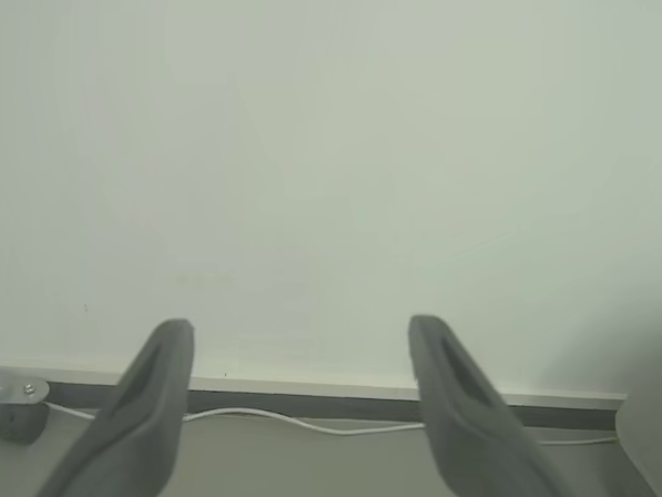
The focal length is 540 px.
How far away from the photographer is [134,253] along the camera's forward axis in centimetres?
63.3

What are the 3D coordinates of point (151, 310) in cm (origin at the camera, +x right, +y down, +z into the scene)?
(-22.6, 7.8, 67.2)

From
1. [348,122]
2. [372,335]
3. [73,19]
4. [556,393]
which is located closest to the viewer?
[73,19]

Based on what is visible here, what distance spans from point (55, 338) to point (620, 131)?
727 millimetres

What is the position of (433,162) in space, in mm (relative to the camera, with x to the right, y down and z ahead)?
(115, -95, 617)

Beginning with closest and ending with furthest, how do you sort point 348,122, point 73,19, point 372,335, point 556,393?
point 73,19, point 348,122, point 372,335, point 556,393

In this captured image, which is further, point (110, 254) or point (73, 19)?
point (110, 254)

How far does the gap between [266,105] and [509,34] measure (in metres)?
0.25

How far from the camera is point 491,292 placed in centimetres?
71.9

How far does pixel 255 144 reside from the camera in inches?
23.03

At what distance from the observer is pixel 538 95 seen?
0.59 meters

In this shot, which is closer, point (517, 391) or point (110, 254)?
point (110, 254)

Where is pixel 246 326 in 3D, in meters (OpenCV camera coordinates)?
(-0.109, 0.103, 0.704)

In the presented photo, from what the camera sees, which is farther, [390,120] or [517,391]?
[517,391]

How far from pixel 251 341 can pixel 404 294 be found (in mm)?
212

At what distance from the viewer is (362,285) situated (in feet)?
2.27

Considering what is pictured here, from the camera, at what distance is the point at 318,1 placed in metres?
0.53

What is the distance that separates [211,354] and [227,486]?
173 mm

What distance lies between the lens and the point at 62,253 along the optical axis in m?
0.62

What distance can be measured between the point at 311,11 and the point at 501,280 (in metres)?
0.40

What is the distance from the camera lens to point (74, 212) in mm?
599

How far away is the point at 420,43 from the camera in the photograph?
1.817 ft

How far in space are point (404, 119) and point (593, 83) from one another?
0.20 m
